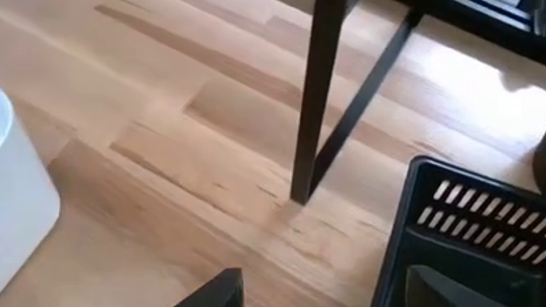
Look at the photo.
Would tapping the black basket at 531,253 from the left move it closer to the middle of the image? No.
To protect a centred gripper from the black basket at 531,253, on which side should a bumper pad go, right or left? Right.
